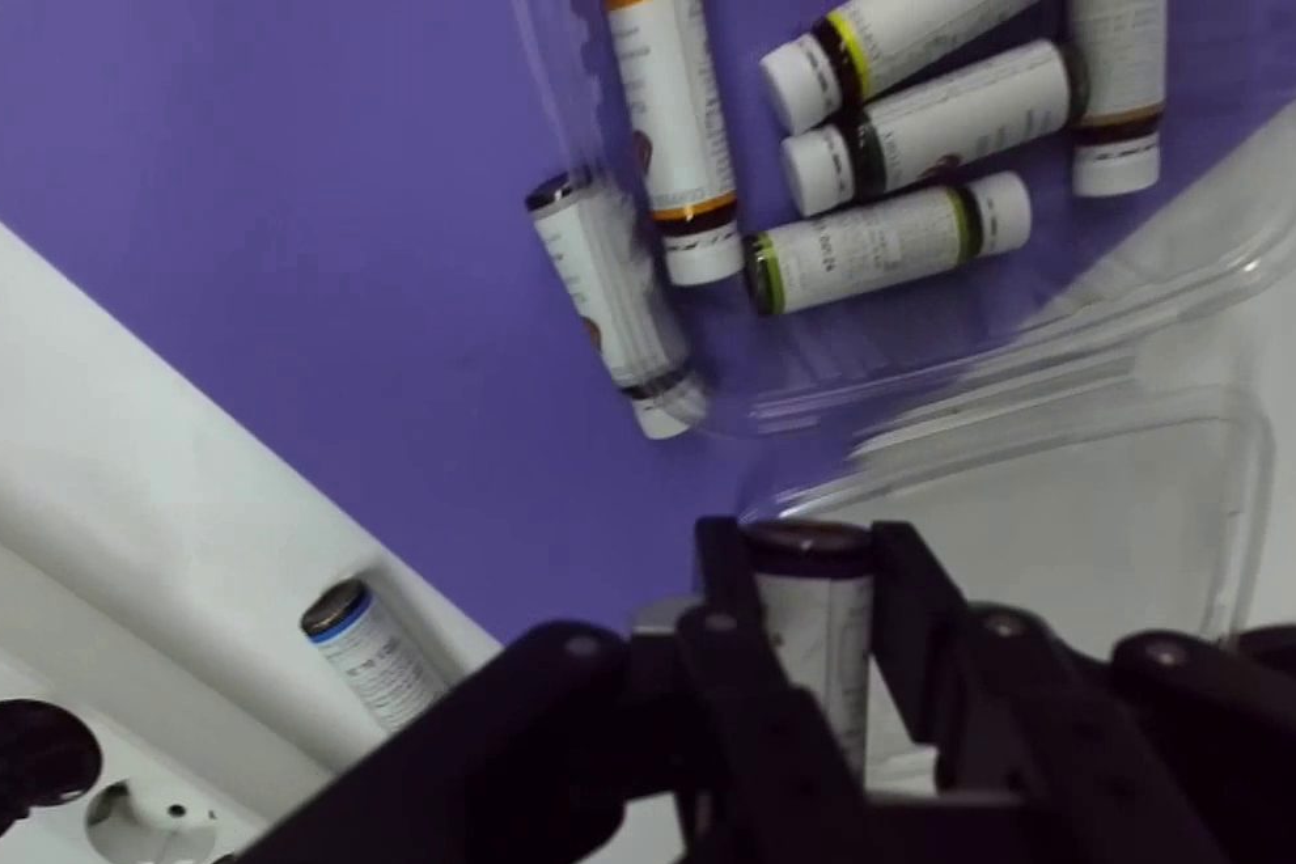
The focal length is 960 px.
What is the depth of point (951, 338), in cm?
29.8
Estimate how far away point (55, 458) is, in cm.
29.3
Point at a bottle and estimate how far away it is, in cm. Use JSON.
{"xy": [1007, 100], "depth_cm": 24.8}
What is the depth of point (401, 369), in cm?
29.0
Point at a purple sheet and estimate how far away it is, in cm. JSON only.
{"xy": [262, 161], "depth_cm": 26.4}
